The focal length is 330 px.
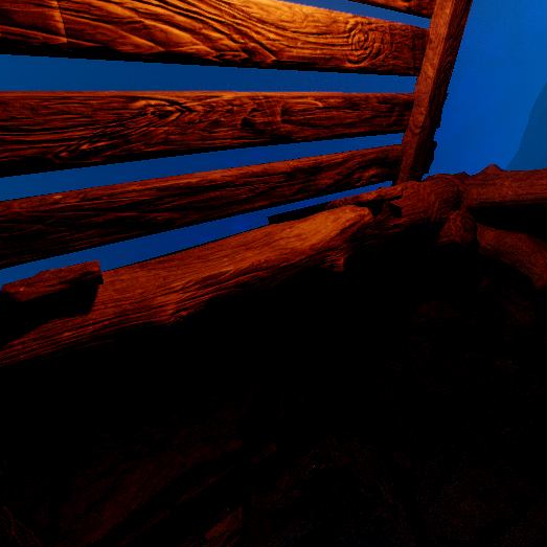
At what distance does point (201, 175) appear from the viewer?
2.03 metres

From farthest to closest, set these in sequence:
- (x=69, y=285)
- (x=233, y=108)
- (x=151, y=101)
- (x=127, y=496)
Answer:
(x=127, y=496) > (x=233, y=108) > (x=151, y=101) > (x=69, y=285)

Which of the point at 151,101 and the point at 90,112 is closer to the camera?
the point at 90,112

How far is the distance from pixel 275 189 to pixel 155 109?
3.11ft

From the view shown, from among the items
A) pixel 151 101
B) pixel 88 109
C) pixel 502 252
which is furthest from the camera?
pixel 502 252

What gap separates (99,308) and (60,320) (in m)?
0.15

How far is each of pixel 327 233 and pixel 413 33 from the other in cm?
174

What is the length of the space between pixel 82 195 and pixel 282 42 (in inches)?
55.5

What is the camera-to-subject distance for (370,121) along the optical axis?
2605 millimetres

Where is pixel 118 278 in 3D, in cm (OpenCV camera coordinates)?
(-74, 2, 167)

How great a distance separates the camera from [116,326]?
156 centimetres

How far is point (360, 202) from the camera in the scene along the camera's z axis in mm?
2463

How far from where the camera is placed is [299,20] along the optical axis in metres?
1.87

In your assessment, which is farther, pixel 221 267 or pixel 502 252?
pixel 502 252

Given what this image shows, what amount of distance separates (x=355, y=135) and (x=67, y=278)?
2.22 meters

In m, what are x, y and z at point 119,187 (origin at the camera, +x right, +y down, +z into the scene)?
(-0.81, -0.47, 1.80)

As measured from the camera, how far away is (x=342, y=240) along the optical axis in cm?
229

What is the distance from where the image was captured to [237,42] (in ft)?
5.73

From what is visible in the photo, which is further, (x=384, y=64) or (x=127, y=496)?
(x=127, y=496)

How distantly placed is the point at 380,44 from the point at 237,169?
141cm

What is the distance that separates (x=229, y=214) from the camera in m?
2.26

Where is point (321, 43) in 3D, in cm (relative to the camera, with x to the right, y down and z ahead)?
(31, -147, 202)

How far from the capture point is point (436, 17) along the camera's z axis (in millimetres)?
2418
